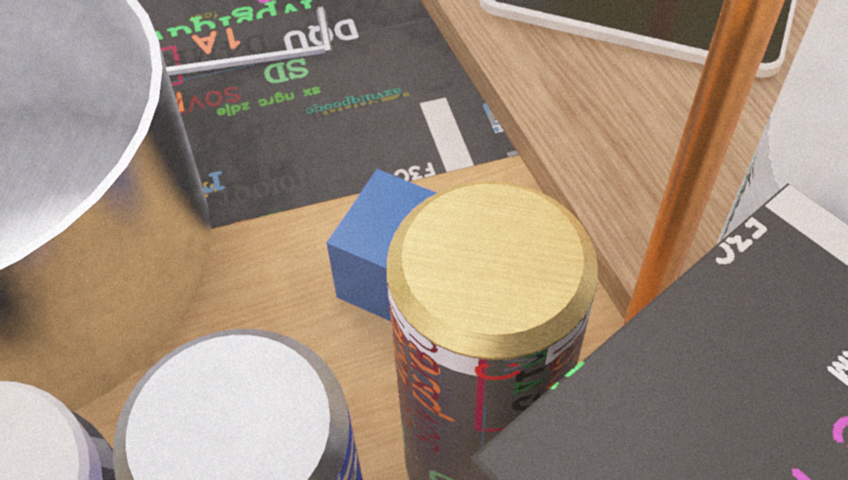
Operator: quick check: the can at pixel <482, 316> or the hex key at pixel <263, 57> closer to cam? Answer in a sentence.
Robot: The can is nearer.
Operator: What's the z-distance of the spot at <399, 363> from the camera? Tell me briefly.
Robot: Approximately 0.256 m.
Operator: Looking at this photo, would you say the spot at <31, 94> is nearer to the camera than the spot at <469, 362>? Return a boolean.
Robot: false
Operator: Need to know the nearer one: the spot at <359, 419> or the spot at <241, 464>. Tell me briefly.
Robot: The spot at <241, 464>, I think.
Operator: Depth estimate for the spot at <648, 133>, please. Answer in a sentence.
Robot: It's roughly 0.405 m from the lens.
